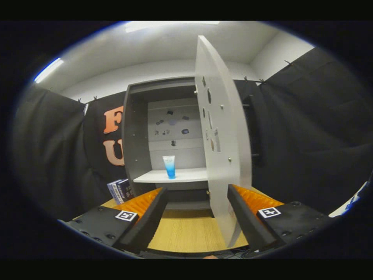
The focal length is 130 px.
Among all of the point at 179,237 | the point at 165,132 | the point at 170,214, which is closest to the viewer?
the point at 179,237

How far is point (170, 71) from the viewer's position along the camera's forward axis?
5.618 ft

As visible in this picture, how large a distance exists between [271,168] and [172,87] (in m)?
1.135

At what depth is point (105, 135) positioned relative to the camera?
46.28 inches

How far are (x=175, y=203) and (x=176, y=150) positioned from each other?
1.315ft

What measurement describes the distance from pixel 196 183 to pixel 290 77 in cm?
133.3

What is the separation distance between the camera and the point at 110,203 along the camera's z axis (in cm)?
82.3

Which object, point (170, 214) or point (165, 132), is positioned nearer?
point (170, 214)

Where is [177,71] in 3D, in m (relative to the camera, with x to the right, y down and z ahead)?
(-0.158, -1.238, 1.715)

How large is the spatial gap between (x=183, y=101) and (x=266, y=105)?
85.0cm

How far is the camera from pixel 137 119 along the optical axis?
71.8 cm

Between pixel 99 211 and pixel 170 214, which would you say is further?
pixel 170 214

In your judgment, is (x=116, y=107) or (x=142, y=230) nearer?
(x=142, y=230)

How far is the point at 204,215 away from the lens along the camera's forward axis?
0.590 metres

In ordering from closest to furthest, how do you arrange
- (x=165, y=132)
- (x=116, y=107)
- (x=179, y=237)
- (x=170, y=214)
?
(x=179, y=237), (x=170, y=214), (x=165, y=132), (x=116, y=107)

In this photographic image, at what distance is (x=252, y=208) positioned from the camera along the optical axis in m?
0.085

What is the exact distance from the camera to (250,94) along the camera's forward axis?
3.520 ft

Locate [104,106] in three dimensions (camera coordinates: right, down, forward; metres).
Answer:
(-1.014, -0.482, 1.264)

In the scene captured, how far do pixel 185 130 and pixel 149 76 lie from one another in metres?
1.461

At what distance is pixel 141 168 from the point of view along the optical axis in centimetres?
69.8

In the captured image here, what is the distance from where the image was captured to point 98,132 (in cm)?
118.7

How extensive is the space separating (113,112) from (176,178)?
3.685ft

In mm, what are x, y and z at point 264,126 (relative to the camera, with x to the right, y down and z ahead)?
(727, -153, 1023)
